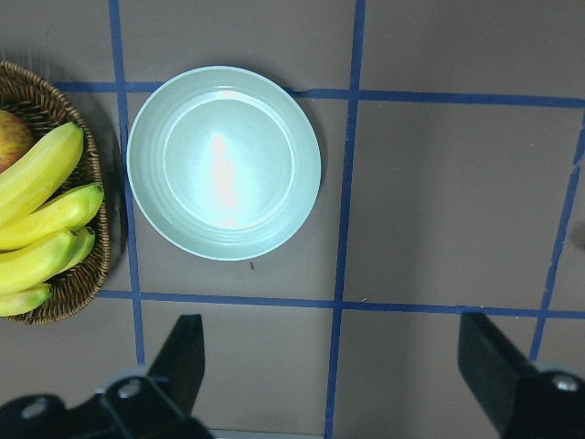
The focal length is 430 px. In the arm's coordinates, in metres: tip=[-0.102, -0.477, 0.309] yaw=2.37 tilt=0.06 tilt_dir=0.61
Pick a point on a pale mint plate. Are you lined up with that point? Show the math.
Pale mint plate: pixel (224, 159)
Going straight down, the gripper lands at: (320, 181)
Error right in the image ≈ -0.101 m
Error up in the image ≈ 0.022 m
Image right, in the arm's axes = (cos(yaw), sin(yaw)) = (cos(2.37), sin(2.37)) = (-0.717, 0.697)
Image up, in the arm's axes = (-sin(yaw), cos(yaw)) = (-0.697, -0.717)
Move = error right · image right + error up · image up = -0.101 · (-0.717, 0.697) + 0.022 · (-0.697, -0.717) = (0.057, -0.086) m
New position = tip + move = (-0.102, -0.477) + (0.057, -0.086) = (-0.045, -0.563) m
Length of the move = √(0.057² + (-0.086)²) = 0.103 m
Lined up (within 0.02 m)? 0.103 ≥ 0.02, so no
